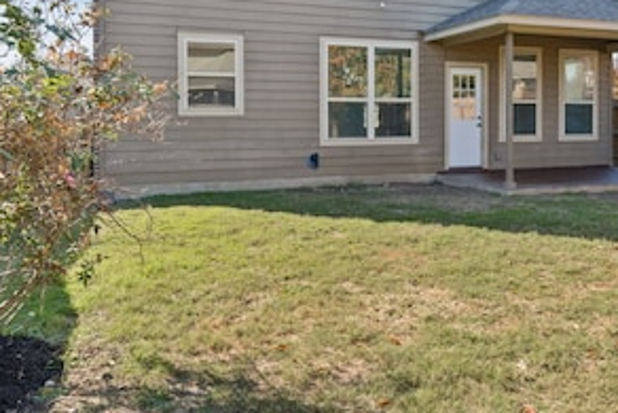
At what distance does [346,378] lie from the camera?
3425 millimetres

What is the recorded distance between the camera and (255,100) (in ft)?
33.0

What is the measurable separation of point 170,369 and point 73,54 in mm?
2015

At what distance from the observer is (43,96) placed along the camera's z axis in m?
3.22

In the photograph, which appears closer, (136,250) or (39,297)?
(39,297)

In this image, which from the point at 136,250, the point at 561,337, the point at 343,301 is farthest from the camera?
the point at 136,250

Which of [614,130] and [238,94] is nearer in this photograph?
[238,94]

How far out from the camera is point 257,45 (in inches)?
391

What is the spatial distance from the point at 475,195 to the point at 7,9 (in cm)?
746

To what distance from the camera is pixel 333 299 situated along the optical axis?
4614 mm

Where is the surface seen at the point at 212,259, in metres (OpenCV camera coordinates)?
(-0.83, 0.44, 5.80)

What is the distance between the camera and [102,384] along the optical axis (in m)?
3.53

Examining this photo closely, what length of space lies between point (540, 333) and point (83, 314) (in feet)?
10.1

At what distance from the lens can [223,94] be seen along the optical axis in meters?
9.95

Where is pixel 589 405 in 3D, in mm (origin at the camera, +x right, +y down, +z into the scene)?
(1359, 945, 2998)

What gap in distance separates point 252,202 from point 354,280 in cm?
413

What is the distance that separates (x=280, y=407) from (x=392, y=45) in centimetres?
856

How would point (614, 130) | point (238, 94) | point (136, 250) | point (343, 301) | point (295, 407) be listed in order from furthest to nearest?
point (614, 130) → point (238, 94) → point (136, 250) → point (343, 301) → point (295, 407)

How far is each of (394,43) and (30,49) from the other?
8.36 meters

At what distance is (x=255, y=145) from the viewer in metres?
10.2

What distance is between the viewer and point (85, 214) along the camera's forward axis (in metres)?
3.61

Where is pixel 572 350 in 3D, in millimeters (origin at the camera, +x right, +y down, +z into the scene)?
(1547, 828, 3602)
